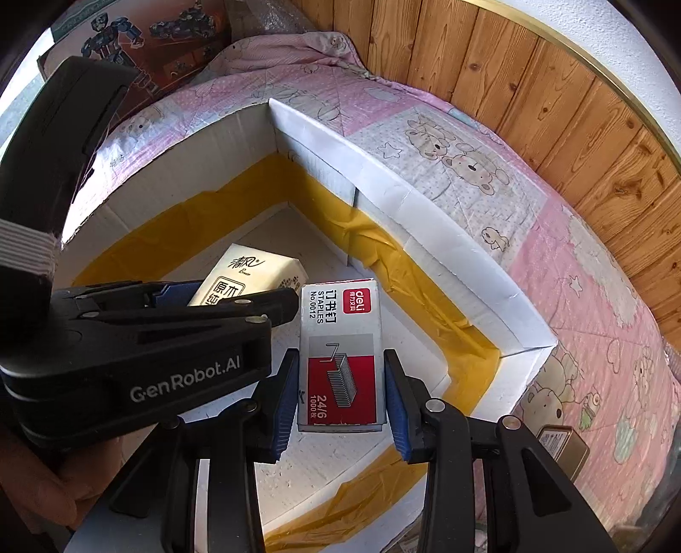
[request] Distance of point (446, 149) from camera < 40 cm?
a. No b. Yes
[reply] b.
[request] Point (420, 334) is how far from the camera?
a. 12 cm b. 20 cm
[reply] b.
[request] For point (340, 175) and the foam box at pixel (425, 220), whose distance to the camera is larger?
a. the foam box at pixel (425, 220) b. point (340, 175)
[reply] b.
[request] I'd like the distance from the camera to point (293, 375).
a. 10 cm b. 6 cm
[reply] a.
